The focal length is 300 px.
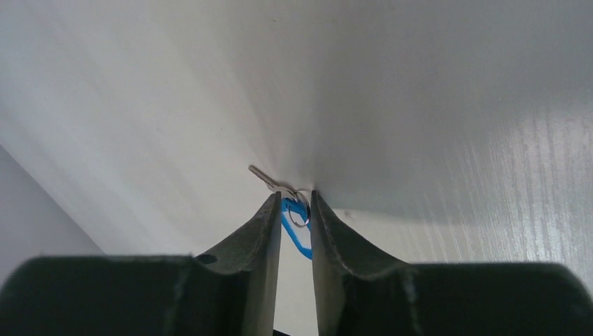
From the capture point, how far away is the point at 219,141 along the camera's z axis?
167mm

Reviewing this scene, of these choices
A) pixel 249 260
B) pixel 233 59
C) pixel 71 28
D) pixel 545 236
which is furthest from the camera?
pixel 71 28

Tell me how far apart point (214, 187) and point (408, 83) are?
144mm

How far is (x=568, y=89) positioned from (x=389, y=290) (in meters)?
0.08

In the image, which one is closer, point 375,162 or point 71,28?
point 375,162

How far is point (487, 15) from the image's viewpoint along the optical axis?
0.08m

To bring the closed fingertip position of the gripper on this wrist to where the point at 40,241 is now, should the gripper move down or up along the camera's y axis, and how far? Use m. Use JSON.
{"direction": "down", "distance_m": 0.120}

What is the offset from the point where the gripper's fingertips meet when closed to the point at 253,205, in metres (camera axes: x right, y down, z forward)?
(-0.027, 0.006, 0.038)

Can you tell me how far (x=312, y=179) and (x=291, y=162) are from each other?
1.3 cm

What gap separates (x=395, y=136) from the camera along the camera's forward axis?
110mm

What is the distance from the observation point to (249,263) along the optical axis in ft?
0.23

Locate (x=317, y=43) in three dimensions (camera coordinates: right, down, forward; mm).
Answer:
(7, -43, 105)

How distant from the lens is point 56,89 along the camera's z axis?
0.24m

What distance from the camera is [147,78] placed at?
169 mm

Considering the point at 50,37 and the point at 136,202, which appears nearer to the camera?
the point at 50,37

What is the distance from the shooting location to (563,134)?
0.08m

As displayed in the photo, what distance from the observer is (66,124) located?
0.28m

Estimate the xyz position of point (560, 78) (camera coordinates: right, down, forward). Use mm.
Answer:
(67, -23, 76)

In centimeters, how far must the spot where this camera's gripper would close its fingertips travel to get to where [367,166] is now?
4.3

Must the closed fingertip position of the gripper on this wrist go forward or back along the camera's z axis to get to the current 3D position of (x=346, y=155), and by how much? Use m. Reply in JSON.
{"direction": "back", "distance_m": 0.023}

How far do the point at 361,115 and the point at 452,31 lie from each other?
0.04 metres

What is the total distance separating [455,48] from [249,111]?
0.09 m

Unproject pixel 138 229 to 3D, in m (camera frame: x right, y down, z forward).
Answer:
(-0.189, 0.072, 0.353)

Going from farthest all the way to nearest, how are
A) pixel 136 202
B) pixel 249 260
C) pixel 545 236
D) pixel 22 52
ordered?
pixel 136 202 > pixel 22 52 > pixel 545 236 > pixel 249 260

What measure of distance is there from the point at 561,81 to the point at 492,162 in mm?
29

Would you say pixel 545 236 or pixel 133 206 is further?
pixel 133 206

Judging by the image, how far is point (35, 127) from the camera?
1.091 feet
